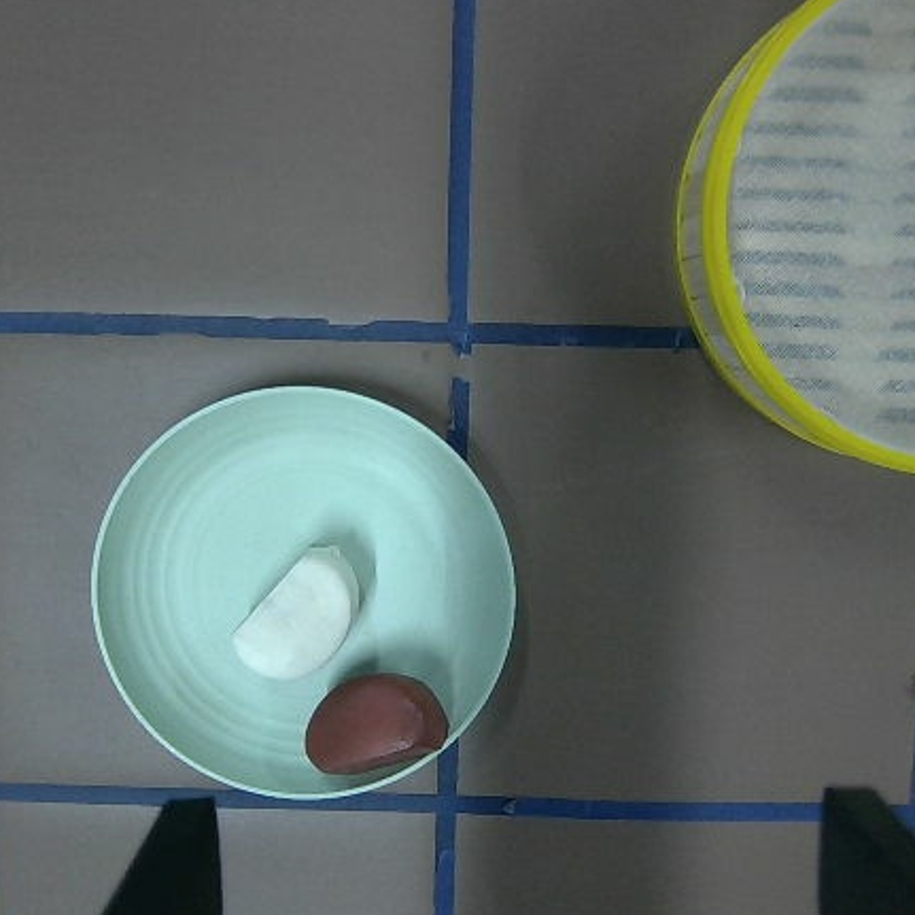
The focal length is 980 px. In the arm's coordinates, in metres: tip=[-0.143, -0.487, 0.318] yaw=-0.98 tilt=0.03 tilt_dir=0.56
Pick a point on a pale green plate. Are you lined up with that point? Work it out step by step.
Pale green plate: pixel (272, 474)
Where the gripper would land: (467, 533)
Gap right in the image: about -0.093 m
Gap up in the image: about 0.030 m
Image right, in the arm's axes = (cos(yaw), sin(yaw)) = (cos(-0.98), sin(-0.98)) = (0.557, -0.830)
Image up, in the arm's axes = (-sin(yaw), cos(yaw)) = (0.830, 0.557)
Move = gap right * image right + gap up * image up = -0.093 * (0.557, -0.830) + 0.030 * (0.830, 0.557) = (-0.027, 0.094) m
Goal = tip + move = (-0.143, -0.487) + (-0.027, 0.094) = (-0.170, -0.393) m
Length of the move = sqrt((-0.027)^2 + 0.094^2) = 0.098 m
Lined up (within 0.02 m)? 0.098 >= 0.02, so no
